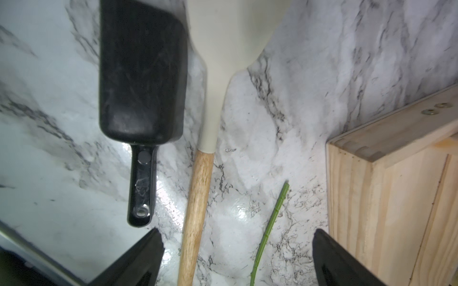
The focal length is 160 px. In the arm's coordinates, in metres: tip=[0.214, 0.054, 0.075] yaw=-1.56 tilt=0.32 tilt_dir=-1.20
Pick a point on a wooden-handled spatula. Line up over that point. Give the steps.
Wooden-handled spatula: pixel (232, 27)
Spot straight below the gripper: (213, 178)
Offset right in the picture ≈ 0.015 m
Offset up in the picture ≈ 0.112 m
Picture right, in the arm's axes = (cos(yaw), sin(yaw)) = (cos(-1.56), sin(-1.56)) = (0.011, -1.000)
Picture up, in the arm's axes = (-sin(yaw), cos(yaw)) = (1.000, 0.011)
Move = offset right × picture right + offset up × picture up = 0.015 × (0.011, -1.000) + 0.112 × (1.000, 0.011) = (0.112, -0.014) m
Target = tip + move = (0.214, 0.054) + (0.112, -0.014) = (0.326, 0.040) m
Distance to move = √(0.112² + (-0.014)²) = 0.113 m
Lined up before moving (within 0.02 m)? 0.113 ≥ 0.02, so no
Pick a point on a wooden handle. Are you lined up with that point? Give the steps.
Wooden handle: pixel (202, 168)
Spot straight below the gripper: (213, 178)
Offset right in the picture ≈ -0.011 m
Offset up in the picture ≈ 0.019 m
Picture right, in the arm's axes = (cos(yaw), sin(yaw)) = (cos(-1.56), sin(-1.56)) = (0.011, -1.000)
Picture up, in the arm's axes = (-sin(yaw), cos(yaw)) = (1.000, 0.011)
Move = offset right × picture right + offset up × picture up = -0.011 × (0.011, -1.000) + 0.019 × (1.000, 0.011) = (0.019, 0.011) m
Target = tip + move = (0.214, 0.054) + (0.019, 0.011) = (0.233, 0.065) m
Distance to move = √(0.019² + 0.011²) = 0.022 m
Lined up (within 0.02 m)? 0.022 ≥ 0.02, so no
